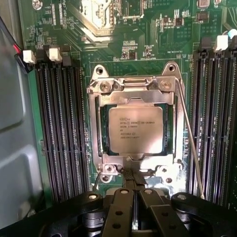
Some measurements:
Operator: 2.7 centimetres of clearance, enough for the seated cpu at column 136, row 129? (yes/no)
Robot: no
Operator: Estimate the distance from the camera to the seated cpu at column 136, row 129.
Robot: Around 16 centimetres.
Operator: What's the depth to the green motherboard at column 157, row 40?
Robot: Roughly 15 centimetres from the viewpoint.
